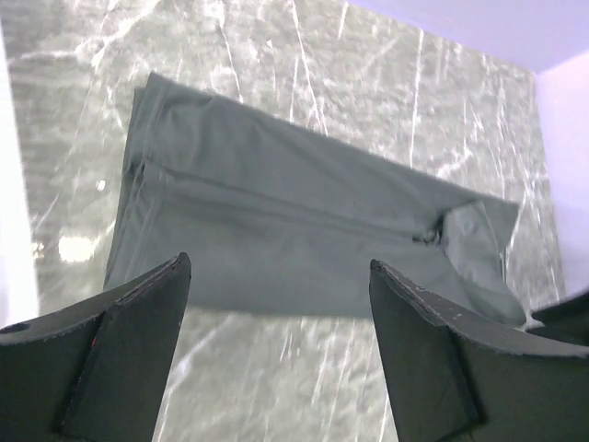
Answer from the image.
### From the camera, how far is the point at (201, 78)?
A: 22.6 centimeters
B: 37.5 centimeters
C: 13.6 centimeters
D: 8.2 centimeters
B

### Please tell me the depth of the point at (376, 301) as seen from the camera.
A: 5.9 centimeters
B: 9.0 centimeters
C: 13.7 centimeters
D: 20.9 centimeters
C

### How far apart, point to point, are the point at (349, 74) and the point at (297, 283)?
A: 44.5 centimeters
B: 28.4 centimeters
B

